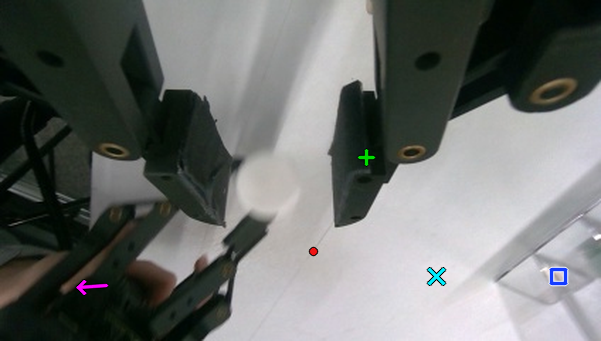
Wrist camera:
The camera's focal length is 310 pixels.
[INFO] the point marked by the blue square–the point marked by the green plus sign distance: 218 mm
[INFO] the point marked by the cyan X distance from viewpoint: 266 mm
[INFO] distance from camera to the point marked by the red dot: 271 mm
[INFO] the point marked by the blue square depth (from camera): 209 mm
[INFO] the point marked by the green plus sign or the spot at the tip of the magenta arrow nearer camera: the point marked by the green plus sign
